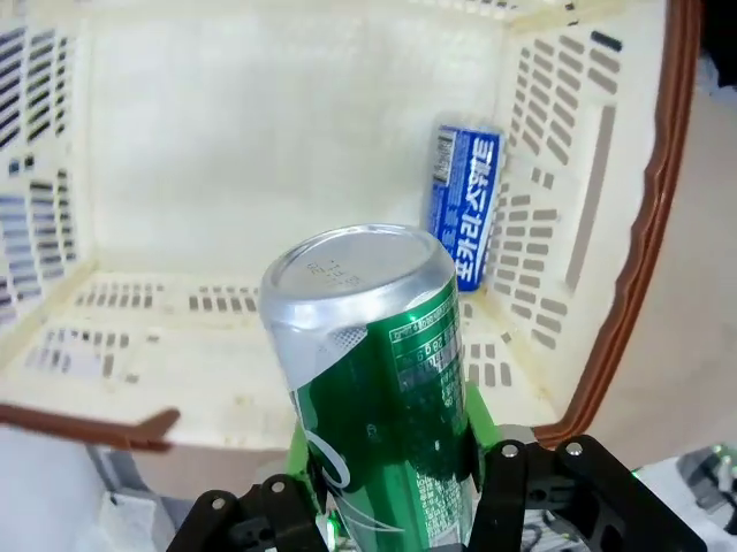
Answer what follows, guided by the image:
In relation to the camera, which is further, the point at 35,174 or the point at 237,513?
the point at 35,174

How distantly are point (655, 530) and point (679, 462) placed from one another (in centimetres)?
95.9

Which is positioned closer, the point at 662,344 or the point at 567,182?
the point at 567,182

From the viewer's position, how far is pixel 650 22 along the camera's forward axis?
133 millimetres

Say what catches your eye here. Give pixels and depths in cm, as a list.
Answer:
- blue can (466, 207): 30.8 cm
- green can (374, 357): 9.6 cm
- basket (288, 115): 30.3 cm

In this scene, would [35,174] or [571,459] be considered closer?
[571,459]

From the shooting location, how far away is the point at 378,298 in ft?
0.306

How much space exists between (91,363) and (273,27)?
269 mm

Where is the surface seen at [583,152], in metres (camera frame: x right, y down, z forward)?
(0.126, -0.076, 0.206)

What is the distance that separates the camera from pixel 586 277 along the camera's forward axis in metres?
0.201

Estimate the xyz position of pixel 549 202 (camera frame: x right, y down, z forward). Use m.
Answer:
(0.119, -0.052, 0.243)

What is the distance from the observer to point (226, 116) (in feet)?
0.974

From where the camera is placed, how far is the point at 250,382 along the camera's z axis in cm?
23.9

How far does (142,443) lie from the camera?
0.183 m

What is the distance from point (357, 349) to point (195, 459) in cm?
42.8

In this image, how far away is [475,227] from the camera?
1.027 feet

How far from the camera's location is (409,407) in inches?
4.05

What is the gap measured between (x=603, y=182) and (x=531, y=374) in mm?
128
